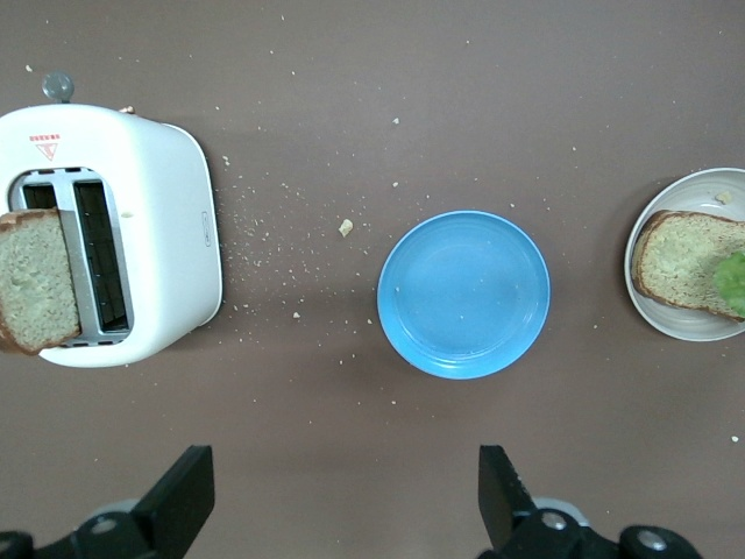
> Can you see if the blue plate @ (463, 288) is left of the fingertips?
no
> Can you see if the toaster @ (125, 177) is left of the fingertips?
yes
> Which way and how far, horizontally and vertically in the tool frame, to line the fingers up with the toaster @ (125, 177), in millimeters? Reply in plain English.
To line the gripper up with the toaster @ (125, 177) in its own frame, it should move 192 millimeters to the left and 130 millimeters up.
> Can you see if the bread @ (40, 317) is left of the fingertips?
yes
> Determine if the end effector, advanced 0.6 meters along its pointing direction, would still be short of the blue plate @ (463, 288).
no
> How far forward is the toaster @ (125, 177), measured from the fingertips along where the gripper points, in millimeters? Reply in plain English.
Moving straight along its axis, the tool tip reaches the level of the toaster @ (125, 177) after 207 millimeters.
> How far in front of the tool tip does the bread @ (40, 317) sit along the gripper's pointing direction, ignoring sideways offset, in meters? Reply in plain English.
The remaining forward travel before the fingers are even with the bread @ (40, 317) is 0.183 meters.
